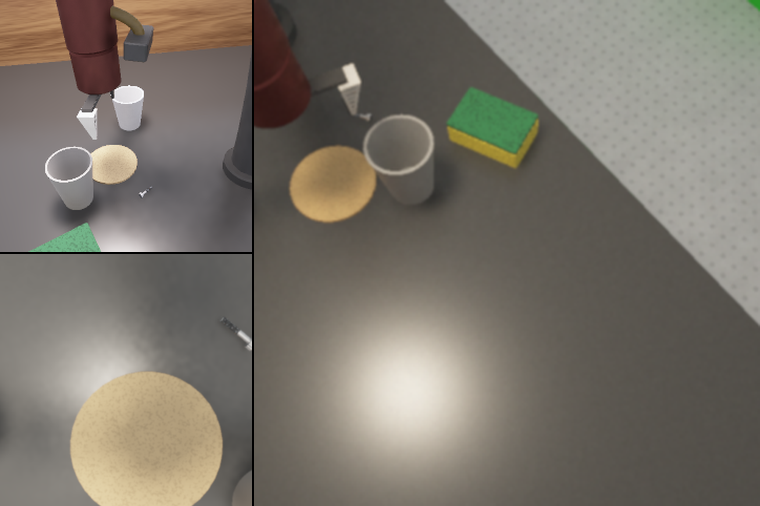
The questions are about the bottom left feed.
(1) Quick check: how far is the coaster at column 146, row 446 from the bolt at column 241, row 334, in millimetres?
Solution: I get 93 mm.
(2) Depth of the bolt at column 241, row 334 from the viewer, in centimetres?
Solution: It's roughly 21.6 cm from the lens.
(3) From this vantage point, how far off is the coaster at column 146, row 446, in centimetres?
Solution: Roughly 22.7 cm from the viewpoint.
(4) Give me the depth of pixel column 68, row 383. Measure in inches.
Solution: Roughly 9.1 in from the viewpoint.
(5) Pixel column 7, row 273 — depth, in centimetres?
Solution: I'd estimate 22.9 cm.
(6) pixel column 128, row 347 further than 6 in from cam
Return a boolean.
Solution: true
